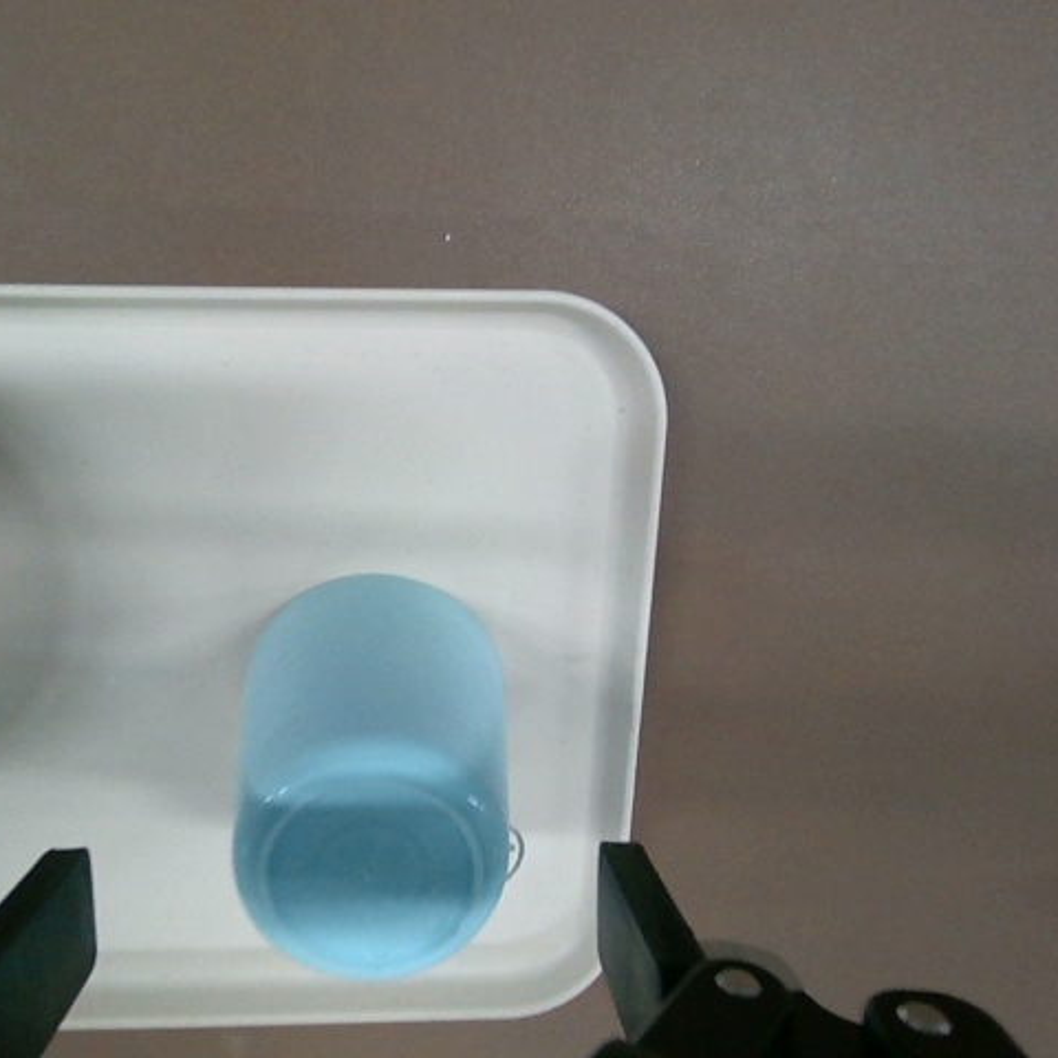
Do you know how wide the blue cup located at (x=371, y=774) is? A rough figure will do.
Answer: About 2 in
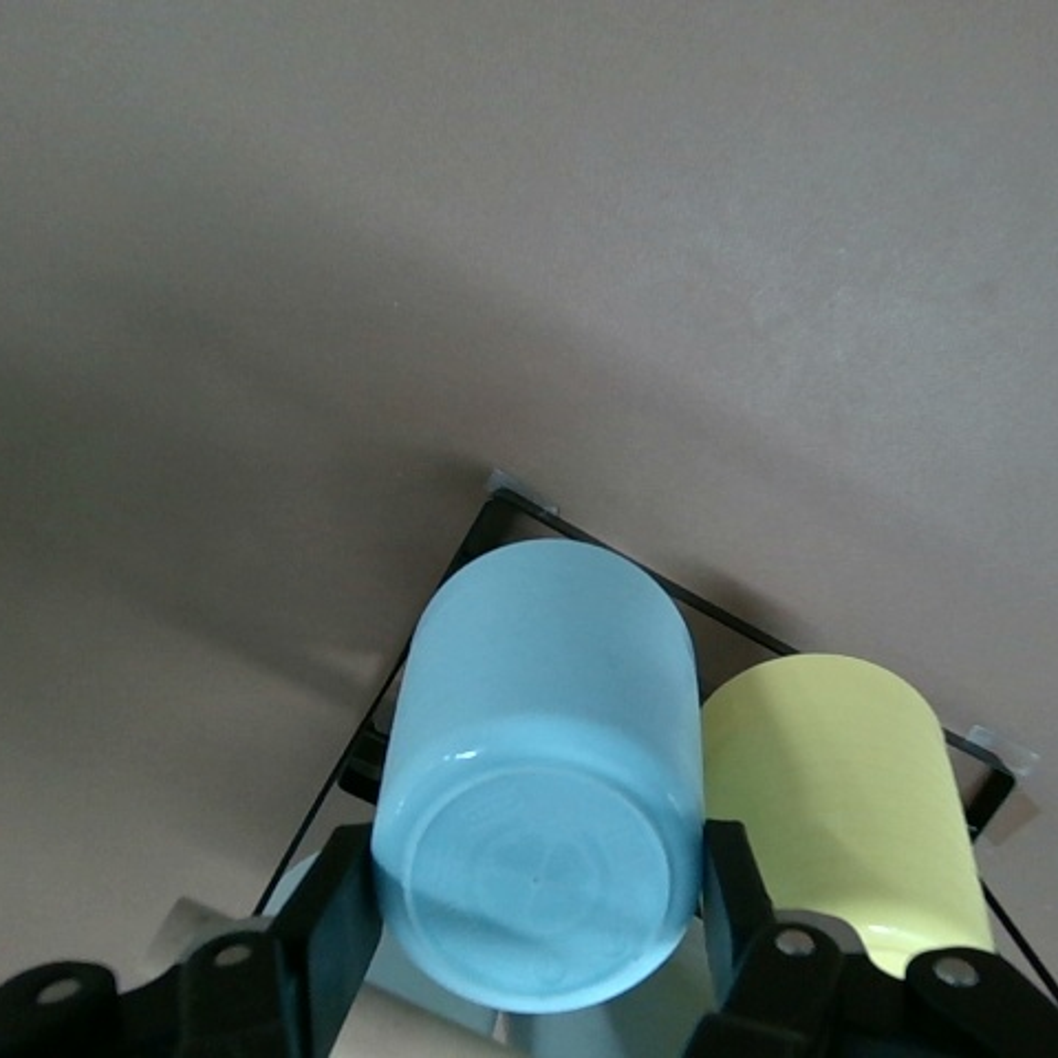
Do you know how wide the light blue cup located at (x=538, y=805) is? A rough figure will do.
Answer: About 2 in
